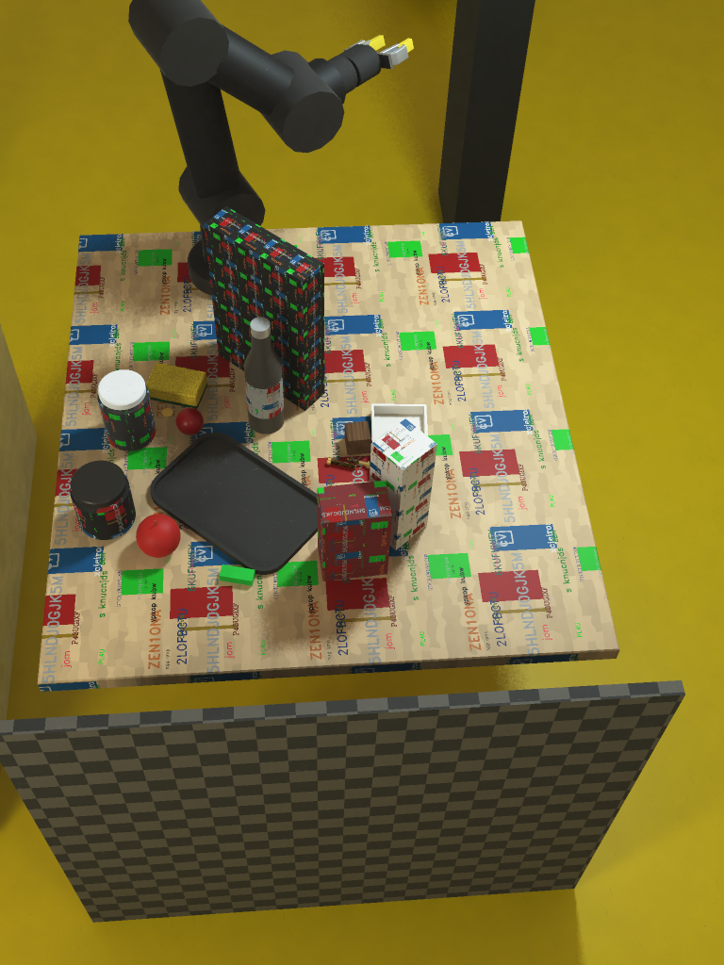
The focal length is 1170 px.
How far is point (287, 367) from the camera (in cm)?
190.9
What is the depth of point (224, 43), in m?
1.717
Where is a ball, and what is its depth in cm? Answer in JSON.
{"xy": [189, 421], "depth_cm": 189.7}
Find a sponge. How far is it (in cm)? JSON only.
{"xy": [176, 385], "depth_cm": 195.1}
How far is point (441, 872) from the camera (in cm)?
198.5
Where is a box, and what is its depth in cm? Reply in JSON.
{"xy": [353, 530], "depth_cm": 167.0}
